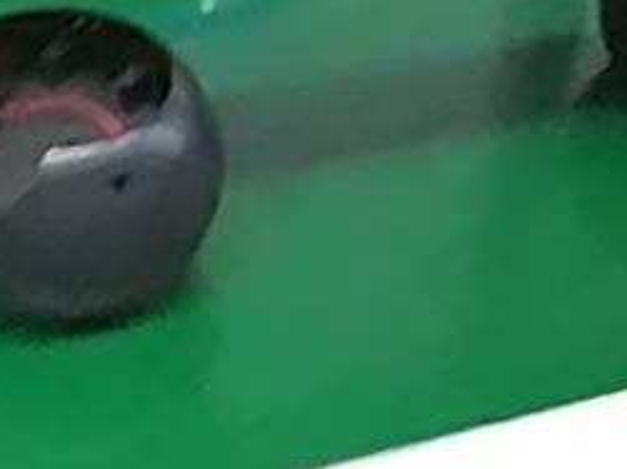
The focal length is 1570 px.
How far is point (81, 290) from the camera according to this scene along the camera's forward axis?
2.046ft

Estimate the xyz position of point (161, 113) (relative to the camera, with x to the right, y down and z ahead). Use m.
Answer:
(-0.061, -0.049, 0.626)

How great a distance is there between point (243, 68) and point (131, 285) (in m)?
0.384

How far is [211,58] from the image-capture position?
3.251 ft

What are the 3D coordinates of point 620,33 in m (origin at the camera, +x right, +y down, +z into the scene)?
(0.153, -0.100, 0.783)

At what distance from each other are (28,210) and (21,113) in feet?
0.126

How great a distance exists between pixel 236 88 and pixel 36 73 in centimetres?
36.6

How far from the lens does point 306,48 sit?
0.998 metres

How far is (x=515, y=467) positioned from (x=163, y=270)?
0.528 feet

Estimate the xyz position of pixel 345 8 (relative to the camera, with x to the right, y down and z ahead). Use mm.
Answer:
(21, -145, 999)

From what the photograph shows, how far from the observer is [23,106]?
60.8 cm

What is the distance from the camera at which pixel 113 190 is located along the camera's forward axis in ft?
1.980

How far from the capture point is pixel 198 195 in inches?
25.18

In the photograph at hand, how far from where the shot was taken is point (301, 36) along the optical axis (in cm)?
99.6

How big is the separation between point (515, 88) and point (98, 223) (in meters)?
0.408

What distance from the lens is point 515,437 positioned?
1.991ft

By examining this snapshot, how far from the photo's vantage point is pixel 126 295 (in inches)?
24.89
